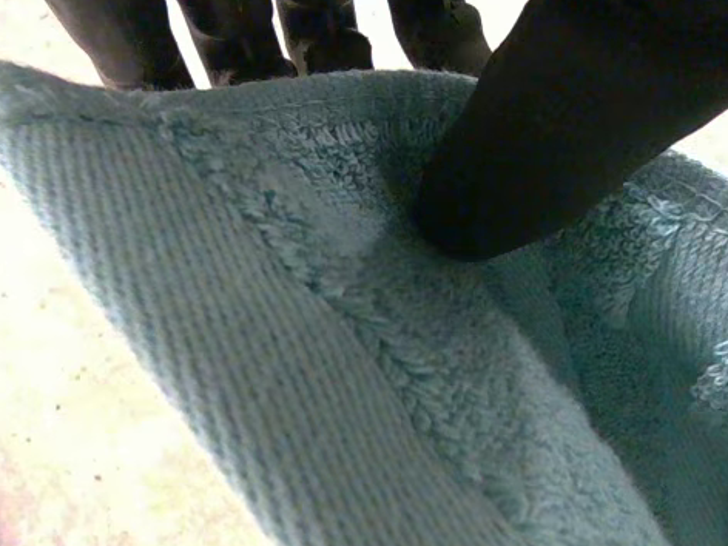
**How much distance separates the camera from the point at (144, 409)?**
71.2 cm.

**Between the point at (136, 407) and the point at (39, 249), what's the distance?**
I'd say 23.4 cm.

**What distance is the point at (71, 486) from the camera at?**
Its depth is about 68.9 cm.

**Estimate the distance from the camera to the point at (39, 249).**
That's 76.1 cm.

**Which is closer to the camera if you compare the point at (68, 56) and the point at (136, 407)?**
The closer one is the point at (136, 407).

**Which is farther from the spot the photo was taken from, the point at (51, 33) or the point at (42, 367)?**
The more distant is the point at (51, 33).

